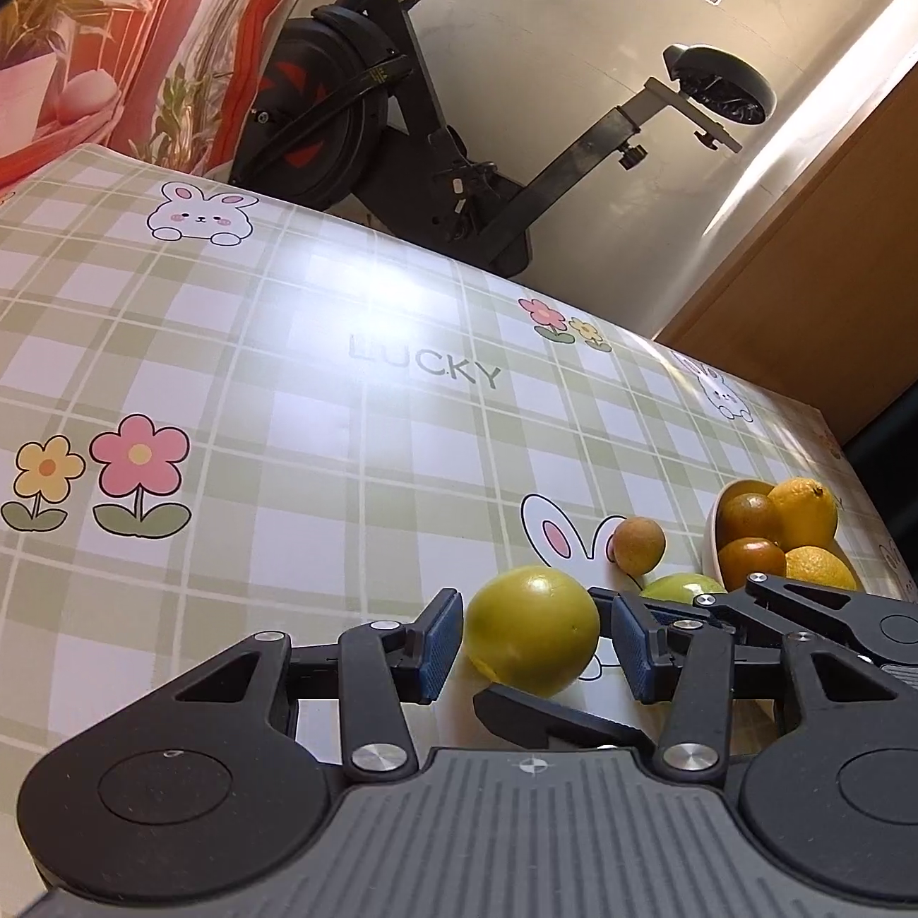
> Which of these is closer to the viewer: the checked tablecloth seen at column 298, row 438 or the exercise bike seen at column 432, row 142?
the checked tablecloth
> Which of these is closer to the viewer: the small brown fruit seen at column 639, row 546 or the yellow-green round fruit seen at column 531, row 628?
the yellow-green round fruit
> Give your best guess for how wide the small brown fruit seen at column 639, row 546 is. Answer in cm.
2.8 centimeters
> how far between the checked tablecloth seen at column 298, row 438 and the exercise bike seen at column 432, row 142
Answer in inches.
25.7 inches
